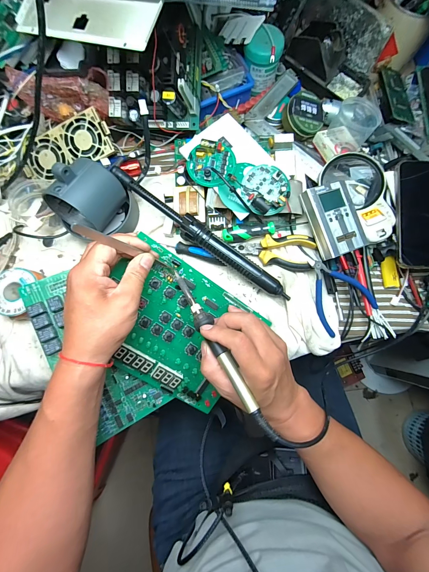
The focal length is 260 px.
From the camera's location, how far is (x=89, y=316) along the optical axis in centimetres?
24.5

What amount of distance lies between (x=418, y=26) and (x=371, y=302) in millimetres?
417

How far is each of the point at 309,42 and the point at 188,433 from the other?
70.6cm

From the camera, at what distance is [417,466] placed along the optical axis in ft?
3.086

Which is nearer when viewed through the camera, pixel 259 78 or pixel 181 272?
pixel 181 272

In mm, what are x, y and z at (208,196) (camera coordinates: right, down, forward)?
(-9, -132, 382)

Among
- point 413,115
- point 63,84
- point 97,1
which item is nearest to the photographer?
point 97,1

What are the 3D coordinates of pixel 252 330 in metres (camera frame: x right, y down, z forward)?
(0.041, 0.047, 0.283)

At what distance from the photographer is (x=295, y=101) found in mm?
399

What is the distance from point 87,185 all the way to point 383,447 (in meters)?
1.260

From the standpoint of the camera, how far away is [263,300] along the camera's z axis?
395 millimetres

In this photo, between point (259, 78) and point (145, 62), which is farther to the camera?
point (259, 78)

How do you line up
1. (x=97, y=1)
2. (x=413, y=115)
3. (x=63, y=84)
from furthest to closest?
(x=413, y=115) → (x=63, y=84) → (x=97, y=1)

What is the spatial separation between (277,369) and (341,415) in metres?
0.333

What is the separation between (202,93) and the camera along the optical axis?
404 millimetres

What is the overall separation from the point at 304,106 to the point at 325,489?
1.760ft

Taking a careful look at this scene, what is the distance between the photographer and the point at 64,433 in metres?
0.251

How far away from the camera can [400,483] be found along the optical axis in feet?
1.005

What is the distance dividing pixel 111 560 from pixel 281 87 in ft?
4.271

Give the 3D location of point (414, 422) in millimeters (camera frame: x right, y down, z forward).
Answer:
(712, 486, 937)

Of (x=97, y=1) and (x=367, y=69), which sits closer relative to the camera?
(x=97, y=1)

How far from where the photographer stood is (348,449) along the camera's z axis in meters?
0.313

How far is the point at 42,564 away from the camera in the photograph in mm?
242
